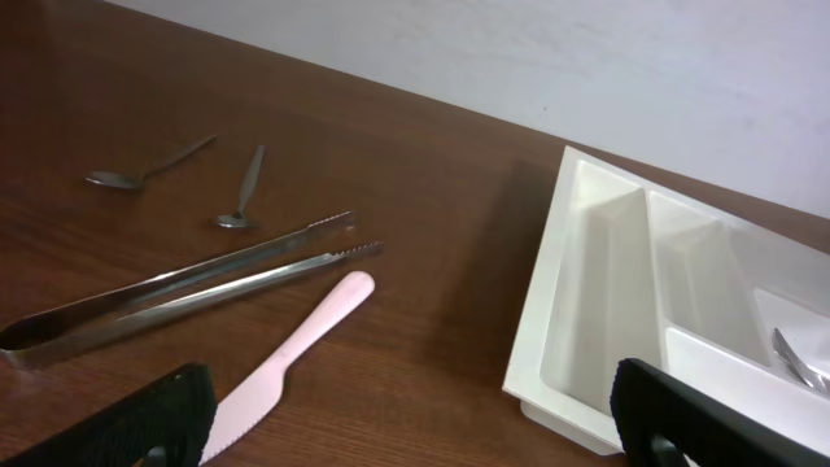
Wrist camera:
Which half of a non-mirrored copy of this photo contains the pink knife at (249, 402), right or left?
Left.
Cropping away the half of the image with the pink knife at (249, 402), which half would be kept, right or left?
Right.
